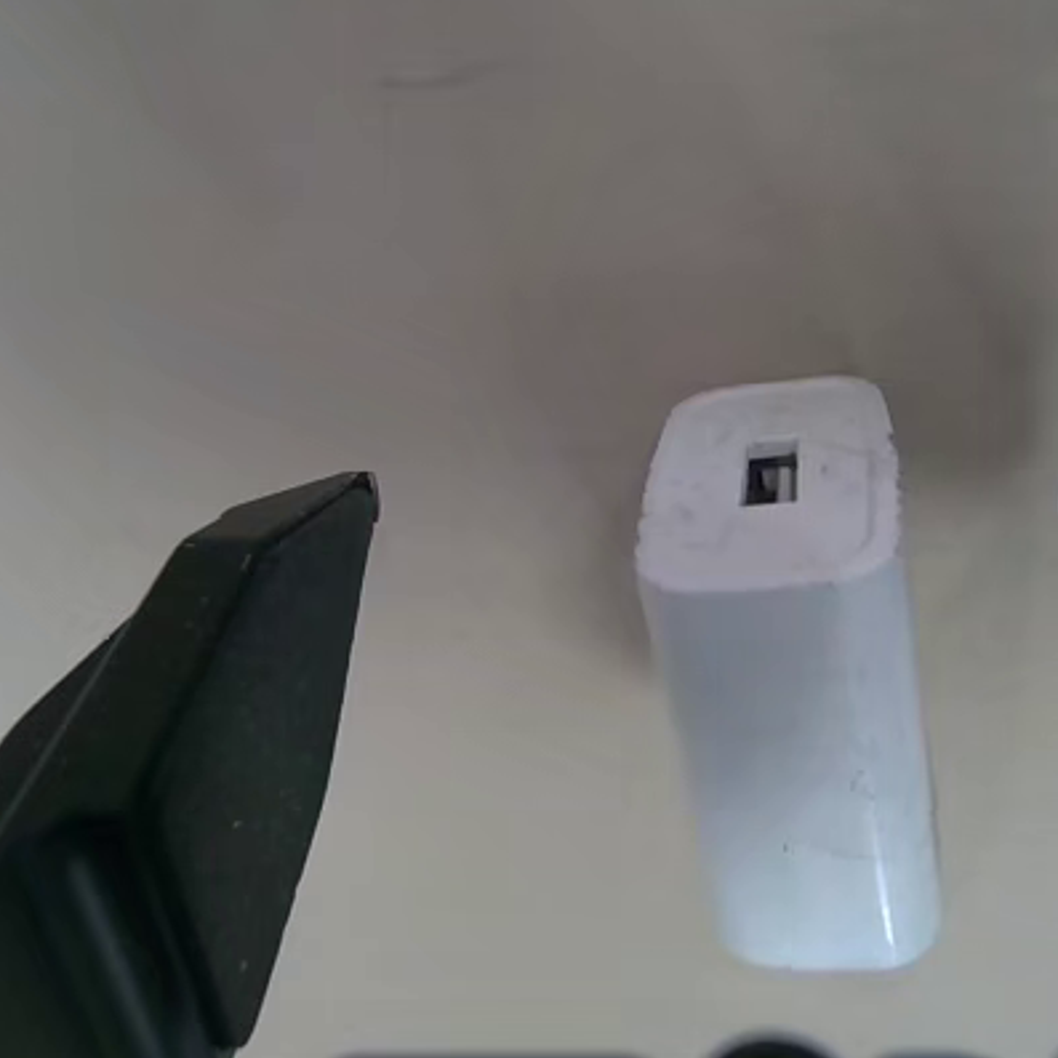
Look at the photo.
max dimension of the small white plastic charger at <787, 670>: 6.5 cm.
